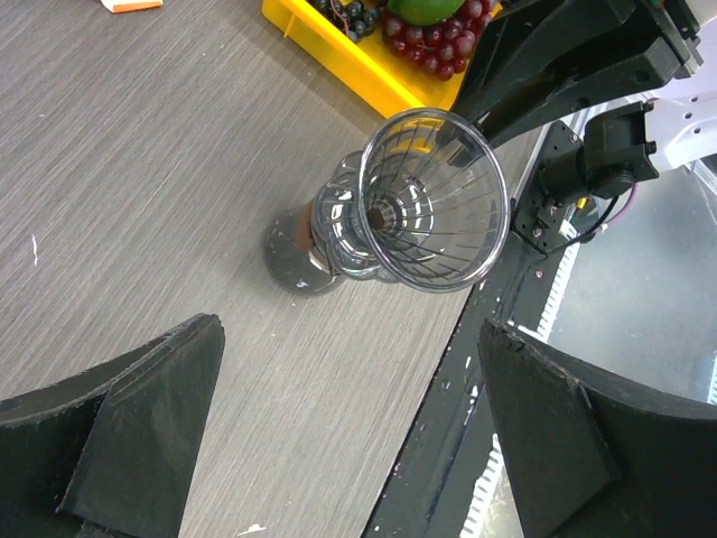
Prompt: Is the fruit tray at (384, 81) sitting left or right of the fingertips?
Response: right

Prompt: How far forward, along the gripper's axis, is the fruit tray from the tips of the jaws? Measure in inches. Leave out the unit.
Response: 13.5

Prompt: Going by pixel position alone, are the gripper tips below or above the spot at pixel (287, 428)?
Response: above

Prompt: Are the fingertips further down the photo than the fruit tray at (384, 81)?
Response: yes

